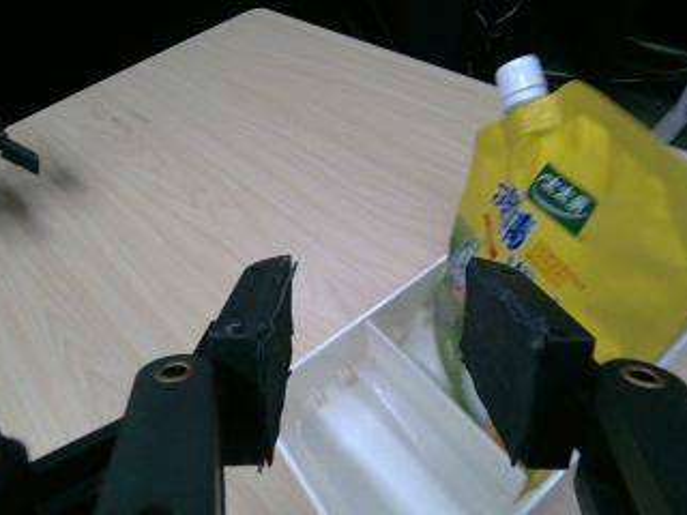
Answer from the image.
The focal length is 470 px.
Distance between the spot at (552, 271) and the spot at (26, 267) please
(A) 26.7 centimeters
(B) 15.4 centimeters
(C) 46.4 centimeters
C
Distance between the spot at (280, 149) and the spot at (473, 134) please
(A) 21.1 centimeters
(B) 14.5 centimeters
A
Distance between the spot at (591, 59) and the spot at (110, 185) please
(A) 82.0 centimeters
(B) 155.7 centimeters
B
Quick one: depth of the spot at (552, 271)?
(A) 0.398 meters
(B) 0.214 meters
B
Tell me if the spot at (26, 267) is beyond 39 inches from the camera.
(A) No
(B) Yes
A
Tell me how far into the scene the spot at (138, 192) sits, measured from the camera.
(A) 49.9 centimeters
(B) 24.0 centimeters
A
